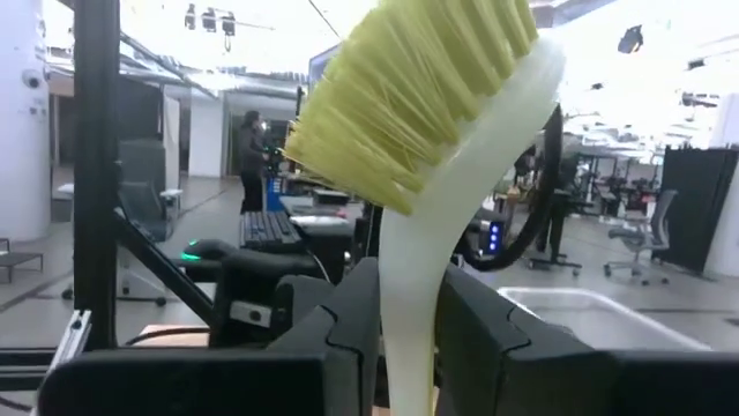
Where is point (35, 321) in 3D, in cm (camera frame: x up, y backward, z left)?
(-69.4, -227.2, 204.3)

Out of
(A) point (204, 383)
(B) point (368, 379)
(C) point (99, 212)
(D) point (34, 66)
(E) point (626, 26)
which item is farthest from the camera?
(E) point (626, 26)

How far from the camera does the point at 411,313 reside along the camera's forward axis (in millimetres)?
97

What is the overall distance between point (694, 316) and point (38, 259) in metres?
5.914

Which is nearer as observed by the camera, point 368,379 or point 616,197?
point 368,379

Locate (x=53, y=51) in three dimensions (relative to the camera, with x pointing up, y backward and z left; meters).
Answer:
(1.464, -3.477, 2.955)

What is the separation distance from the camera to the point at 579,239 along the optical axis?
5604 mm

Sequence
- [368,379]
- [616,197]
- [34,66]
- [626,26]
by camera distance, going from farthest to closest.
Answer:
1. [616,197]
2. [626,26]
3. [34,66]
4. [368,379]

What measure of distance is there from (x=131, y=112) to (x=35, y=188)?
1.292 meters

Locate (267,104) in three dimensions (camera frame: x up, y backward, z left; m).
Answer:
(1.364, -4.928, 1.351)

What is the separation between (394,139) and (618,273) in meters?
5.429

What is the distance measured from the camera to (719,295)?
4034 mm

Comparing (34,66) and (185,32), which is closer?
(34,66)

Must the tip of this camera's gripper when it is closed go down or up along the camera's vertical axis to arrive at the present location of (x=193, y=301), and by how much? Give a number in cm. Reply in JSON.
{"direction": "down", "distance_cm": 10.9}

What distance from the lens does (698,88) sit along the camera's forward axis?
459.1 centimetres

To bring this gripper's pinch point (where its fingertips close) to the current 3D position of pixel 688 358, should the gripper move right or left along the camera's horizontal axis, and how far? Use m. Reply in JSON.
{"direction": "right", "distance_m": 0.020}

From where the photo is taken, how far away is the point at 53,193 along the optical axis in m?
3.622

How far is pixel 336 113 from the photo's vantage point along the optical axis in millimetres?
89

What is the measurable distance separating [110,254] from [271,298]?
0.376 metres

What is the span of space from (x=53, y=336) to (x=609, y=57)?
5.868 meters

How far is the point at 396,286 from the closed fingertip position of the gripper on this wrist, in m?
0.014

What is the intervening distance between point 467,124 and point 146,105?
147.85 inches

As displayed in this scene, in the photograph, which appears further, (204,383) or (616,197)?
(616,197)

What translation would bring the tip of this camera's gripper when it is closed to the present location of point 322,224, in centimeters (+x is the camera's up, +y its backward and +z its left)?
(-2.6, -89.3, 13.6)

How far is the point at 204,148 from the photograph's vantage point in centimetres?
492.9

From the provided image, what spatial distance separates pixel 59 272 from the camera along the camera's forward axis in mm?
3052

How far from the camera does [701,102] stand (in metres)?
4.622
